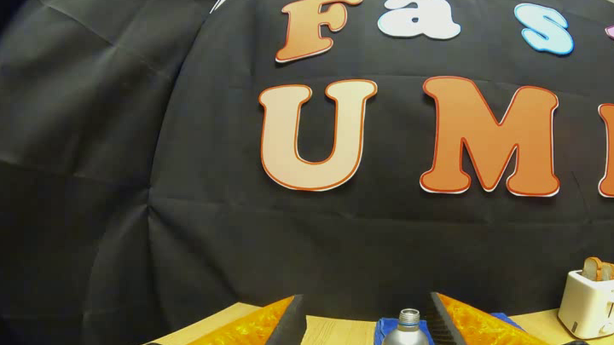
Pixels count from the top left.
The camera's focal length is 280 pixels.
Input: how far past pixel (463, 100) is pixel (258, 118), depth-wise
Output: 6.9 inches
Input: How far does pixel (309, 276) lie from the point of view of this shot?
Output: 23.5 inches
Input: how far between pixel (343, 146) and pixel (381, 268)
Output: 12.7 inches
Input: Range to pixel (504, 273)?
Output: 18.7 inches
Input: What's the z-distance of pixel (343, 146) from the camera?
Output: 23.6 inches
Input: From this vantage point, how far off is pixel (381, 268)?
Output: 21.6 inches
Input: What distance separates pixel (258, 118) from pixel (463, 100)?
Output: 20.0 inches
